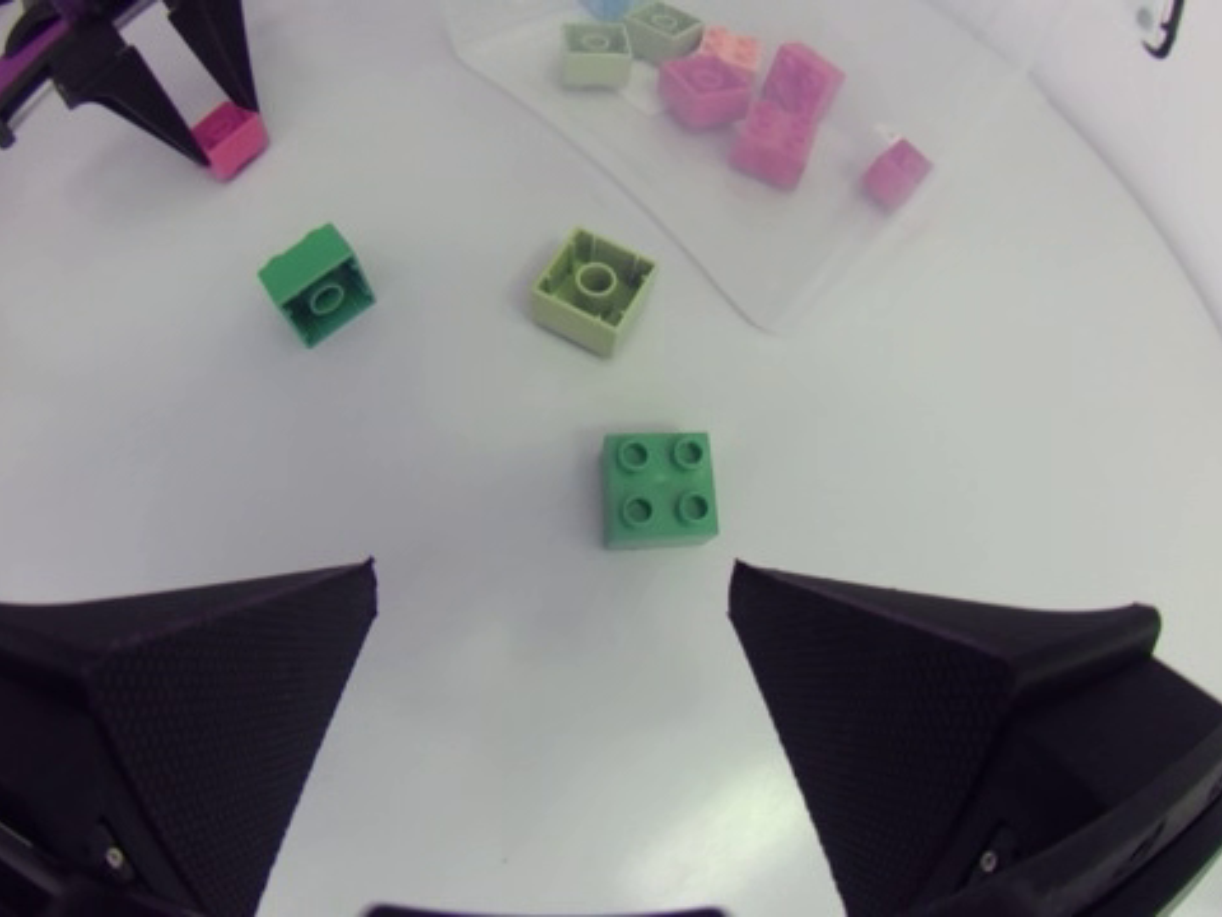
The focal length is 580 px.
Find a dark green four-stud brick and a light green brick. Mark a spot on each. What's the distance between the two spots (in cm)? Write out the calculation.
Dark green four-stud brick: pixel (663, 490), depth ≈ 16.4 cm
Light green brick: pixel (594, 289), depth ≈ 19.4 cm
Offset across the image ≈ 6.8 cm
Depth offset = 19.4 - 16.4 = 3.0 cm
Straight-line distance = sqrt(offset across the image^2 + depth offset^2) = sqrt(6.8^2 + 3.0^2) = 7.4 cm
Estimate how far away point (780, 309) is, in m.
0.206
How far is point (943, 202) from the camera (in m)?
0.236
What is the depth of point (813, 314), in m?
0.207
